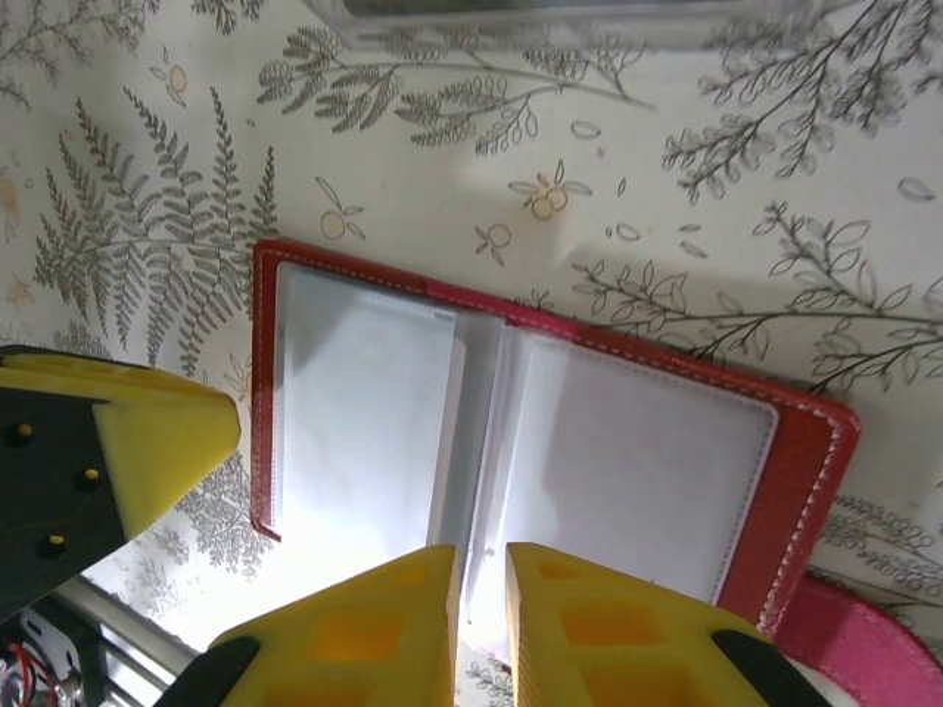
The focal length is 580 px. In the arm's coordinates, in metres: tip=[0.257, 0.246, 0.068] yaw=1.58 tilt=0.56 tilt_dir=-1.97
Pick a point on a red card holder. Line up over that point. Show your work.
Red card holder: pixel (811, 438)
Going straight down, the gripper lands at: (582, 464)
Offset right in the picture ≈ 0.045 m
Offset up in the picture ≈ 0.014 m
Picture right, in the arm's axes = (cos(yaw), sin(yaw)) = (cos(1.58), sin(1.58)) = (-0.009, 1.000)
Picture up, in the arm's axes = (-sin(yaw), cos(yaw)) = (-1.000, -0.009)
Move = offset right · picture right + offset up · picture up = 0.045 · (-0.009, 1.000) + 0.014 · (-1.000, -0.009) = (-0.014, 0.045) m
New position = tip + move = (0.257, 0.246) + (-0.014, 0.045) = (0.243, 0.291) m
Distance to move = √((-0.014)² + 0.045²) = 0.047 m
Lined up before the move (within 0.02 m)? 0.047 ≥ 0.02, so no
